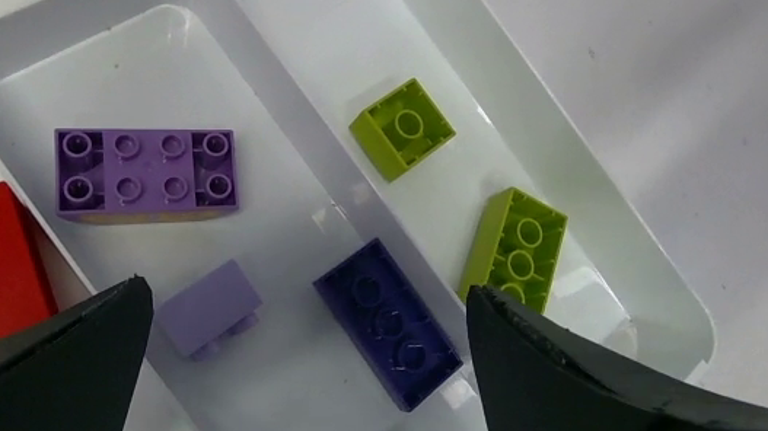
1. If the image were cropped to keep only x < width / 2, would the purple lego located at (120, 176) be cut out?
no
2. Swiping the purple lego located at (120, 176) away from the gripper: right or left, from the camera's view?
left
